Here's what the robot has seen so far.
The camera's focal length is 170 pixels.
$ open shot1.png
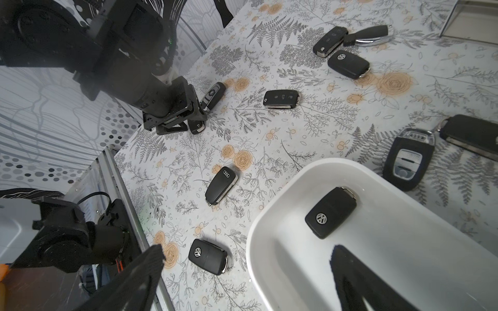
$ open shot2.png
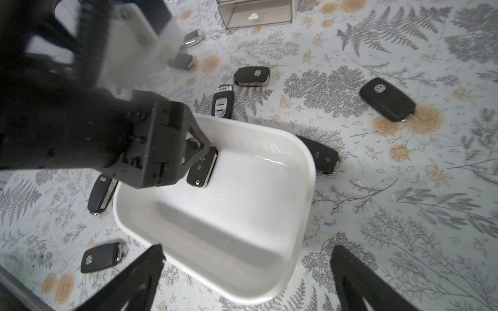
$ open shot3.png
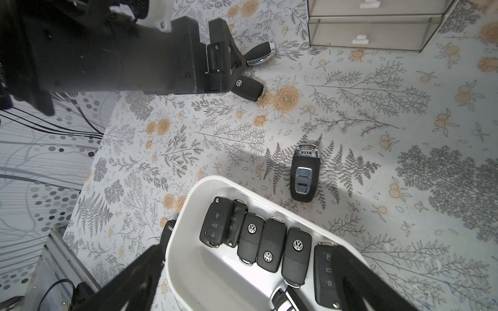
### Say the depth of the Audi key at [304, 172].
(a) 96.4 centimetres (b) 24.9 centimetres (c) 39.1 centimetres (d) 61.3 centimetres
b

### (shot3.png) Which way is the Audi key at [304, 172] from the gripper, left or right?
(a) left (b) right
b

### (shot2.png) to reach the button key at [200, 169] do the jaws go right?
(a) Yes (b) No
b

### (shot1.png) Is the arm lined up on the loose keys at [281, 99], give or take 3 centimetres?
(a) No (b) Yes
a

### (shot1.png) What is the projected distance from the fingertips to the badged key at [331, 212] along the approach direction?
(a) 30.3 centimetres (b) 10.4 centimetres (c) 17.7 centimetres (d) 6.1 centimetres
b

